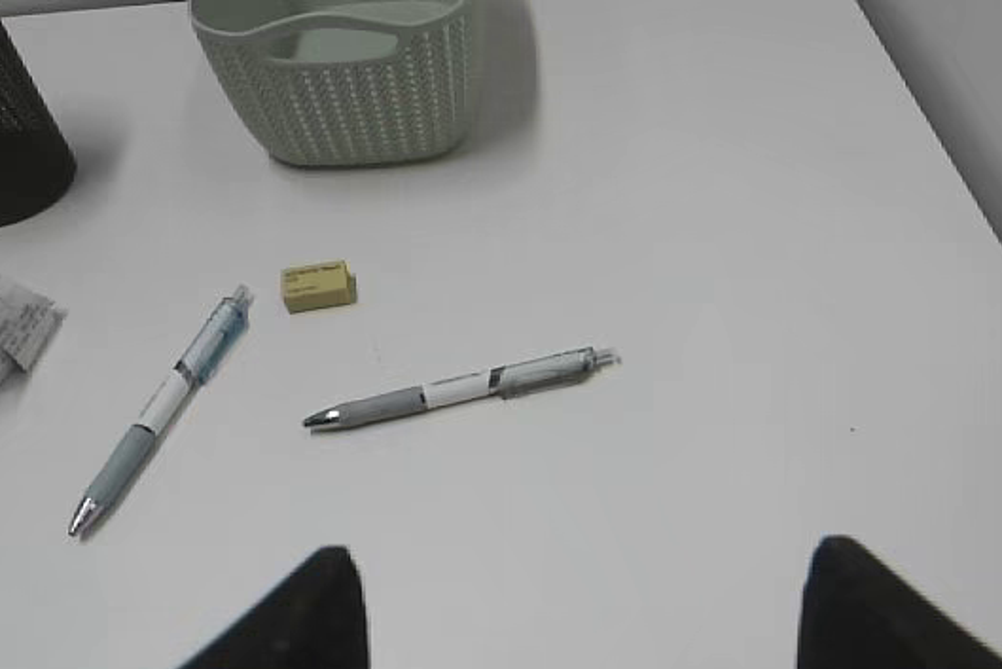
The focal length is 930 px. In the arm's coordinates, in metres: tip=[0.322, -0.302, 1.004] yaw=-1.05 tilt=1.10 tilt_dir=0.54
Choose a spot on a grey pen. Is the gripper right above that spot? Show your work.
Grey pen: at (569, 368)
Spot straight below the gripper: below the picture
Error right in the picture ≈ -0.012 m
Error up in the picture ≈ 0.232 m
Picture right, in the arm's axes = (cos(yaw), sin(yaw)) = (cos(-1.05), sin(-1.05)) = (0.498, -0.867)
Picture up, in the arm's axes = (-sin(yaw), cos(yaw)) = (0.867, 0.498)
Move = error right × picture right + error up × picture up = -0.012 × (0.498, -0.867) + 0.232 × (0.867, 0.498) = (0.195, 0.126) m
New position = tip + move = (0.322, -0.302) + (0.195, 0.126) = (0.517, -0.176) m
Length of the move = √(0.195² + 0.126²) = 0.232 m
Lined up (within 0.02 m)? 0.232 ≥ 0.02, so no
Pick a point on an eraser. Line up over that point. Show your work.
Eraser: at (321, 285)
Spot straight below the gripper: below the picture
Error right in the picture ≈ -0.134 m
Error up in the picture ≈ 0.287 m
Picture right, in the arm's axes = (cos(yaw), sin(yaw)) = (cos(-1.05), sin(-1.05)) = (0.498, -0.867)
Picture up, in the arm's axes = (-sin(yaw), cos(yaw)) = (0.867, 0.498)
Move = error right × picture right + error up × picture up = -0.134 × (0.498, -0.867) + 0.287 × (0.867, 0.498) = (0.182, 0.259) m
New position = tip + move = (0.322, -0.302) + (0.182, 0.259) = (0.504, -0.043) m
Length of the move = √(0.182² + 0.259²) = 0.317 m
Lined up to begin with (within 0.02 m)? 0.317 ≥ 0.02, so no
